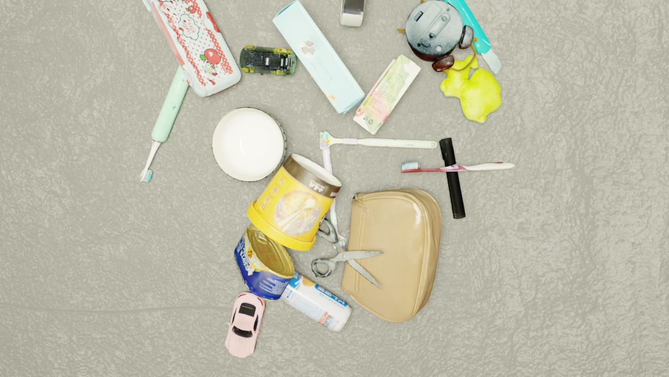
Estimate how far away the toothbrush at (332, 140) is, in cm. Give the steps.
Edges: (319, 141), (437, 142)
Real span across the view ≈ 18.9 cm
Apparent span = √((437 − 319)² + (142 − 141)²) = 118 px
Focal length ≈ 480 px
Depth = focal length × real span / apparent span = 480 × 18.9 / 118 = 76.9 cm
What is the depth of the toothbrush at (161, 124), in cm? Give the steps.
Edges: (184, 72), (140, 181)
Real span across the view ≈ 19.5 cm
Apparent span = √((184 − 140)² + (181 − 72)²) = 118 px
Depth = focal length × real span / apparent span = 480 × 19.5 / 118 = 79.3 cm
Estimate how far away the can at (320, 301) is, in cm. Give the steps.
Edges: (287, 284), (347, 321)
Real span across the view ≈ 11.7 cm
Apparent span = √((347 − 287)² + (321 − 284)²) = 70 px
Depth = focal length × real span / apparent span = 480 × 11.7 / 70 = 80.2 cm
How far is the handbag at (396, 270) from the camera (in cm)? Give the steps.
Edges: (391, 190), (392, 322)
Real span across the view ≈ 20.9 cm
Apparent span = √((392 − 391)² + (322 − 190)²) = 132 px
Depth = focal length × real span / apparent span = 480 × 20.9 / 132 = 76.0 cm
